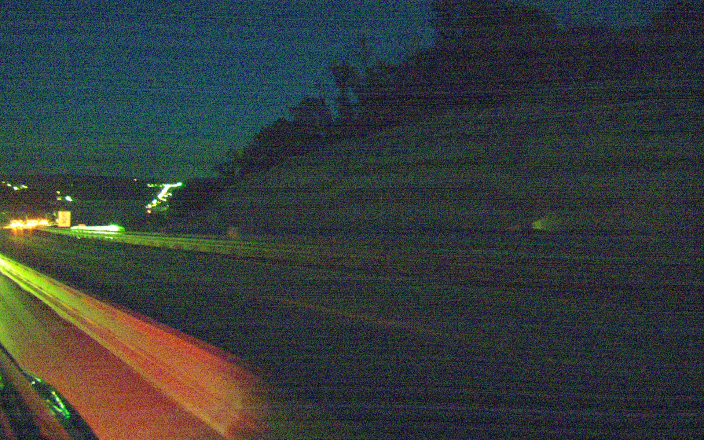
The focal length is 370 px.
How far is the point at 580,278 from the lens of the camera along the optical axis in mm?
7949

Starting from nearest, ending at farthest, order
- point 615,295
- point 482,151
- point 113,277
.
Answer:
point 615,295, point 113,277, point 482,151

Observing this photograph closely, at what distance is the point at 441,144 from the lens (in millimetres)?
54441

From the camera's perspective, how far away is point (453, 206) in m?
51.3

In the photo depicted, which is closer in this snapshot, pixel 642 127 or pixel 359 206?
pixel 642 127

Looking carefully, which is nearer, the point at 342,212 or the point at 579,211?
the point at 579,211

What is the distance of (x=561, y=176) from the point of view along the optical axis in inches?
1705

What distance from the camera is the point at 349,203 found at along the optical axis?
211 feet

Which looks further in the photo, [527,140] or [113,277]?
[527,140]

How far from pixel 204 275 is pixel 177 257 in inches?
274

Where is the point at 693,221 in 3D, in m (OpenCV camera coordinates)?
(33.69, 0.25, 35.47)

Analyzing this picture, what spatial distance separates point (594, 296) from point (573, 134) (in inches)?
1719

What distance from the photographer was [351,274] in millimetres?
10661

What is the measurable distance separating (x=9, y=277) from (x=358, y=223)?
159 ft

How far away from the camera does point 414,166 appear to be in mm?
56669

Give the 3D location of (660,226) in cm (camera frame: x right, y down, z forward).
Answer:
(3175, 70, 3698)

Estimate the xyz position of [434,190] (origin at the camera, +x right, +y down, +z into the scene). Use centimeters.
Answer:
(1294, -407, 5366)

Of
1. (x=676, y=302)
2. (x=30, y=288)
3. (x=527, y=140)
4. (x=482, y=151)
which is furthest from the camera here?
(x=482, y=151)

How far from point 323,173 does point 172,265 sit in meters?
57.4

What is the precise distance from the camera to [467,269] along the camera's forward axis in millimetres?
9739

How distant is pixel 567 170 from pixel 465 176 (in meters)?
12.3

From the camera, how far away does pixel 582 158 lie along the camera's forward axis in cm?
4215

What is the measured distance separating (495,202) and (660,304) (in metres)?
43.8
